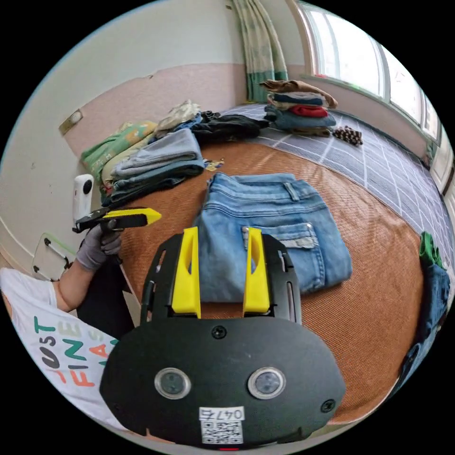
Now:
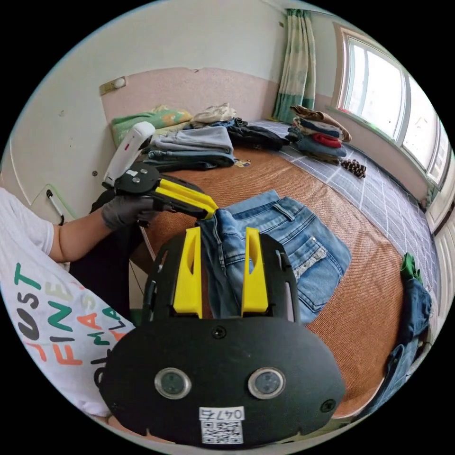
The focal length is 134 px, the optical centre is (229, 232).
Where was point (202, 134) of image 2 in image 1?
[163, 145]
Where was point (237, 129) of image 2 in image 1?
[204, 126]
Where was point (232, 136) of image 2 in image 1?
[200, 135]
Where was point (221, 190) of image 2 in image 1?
[190, 210]
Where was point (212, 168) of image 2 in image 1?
[179, 182]
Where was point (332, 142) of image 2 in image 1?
[316, 112]
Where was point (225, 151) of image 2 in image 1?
[191, 158]
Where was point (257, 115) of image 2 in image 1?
[230, 102]
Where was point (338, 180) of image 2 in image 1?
[333, 156]
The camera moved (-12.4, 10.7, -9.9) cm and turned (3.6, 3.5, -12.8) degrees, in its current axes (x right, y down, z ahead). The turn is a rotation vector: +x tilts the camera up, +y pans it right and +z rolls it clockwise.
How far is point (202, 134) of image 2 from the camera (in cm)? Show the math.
In image 1: (163, 145)
Lens distortion: too large to triangulate
Depth by eye ≈ 75.0 cm
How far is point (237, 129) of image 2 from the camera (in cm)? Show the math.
In image 1: (204, 126)
Lens distortion: too large to triangulate
Depth by eye ≈ 88.5 cm
